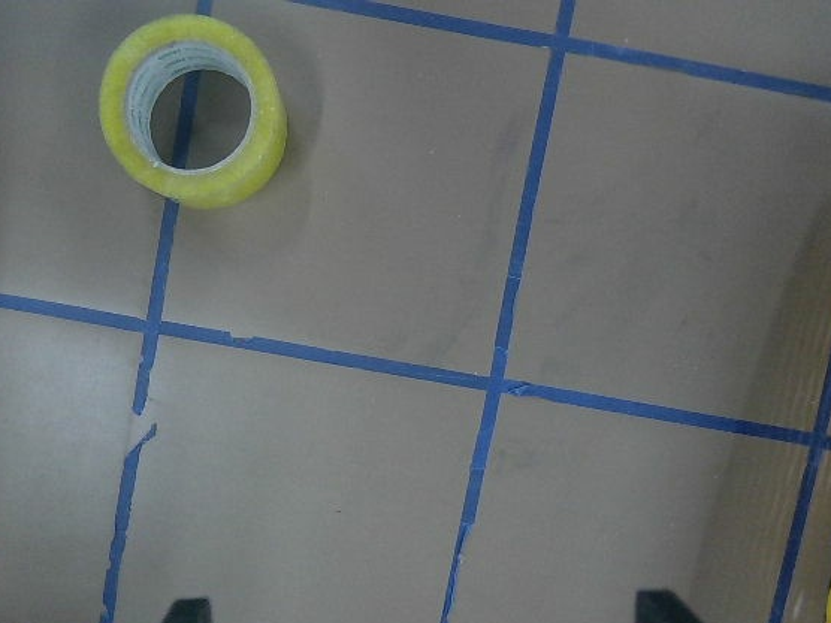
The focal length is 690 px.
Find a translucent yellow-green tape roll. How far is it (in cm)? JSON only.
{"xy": [166, 48], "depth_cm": 42.5}
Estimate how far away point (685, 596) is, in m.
0.502
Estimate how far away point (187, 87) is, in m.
0.471
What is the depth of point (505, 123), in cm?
47.2
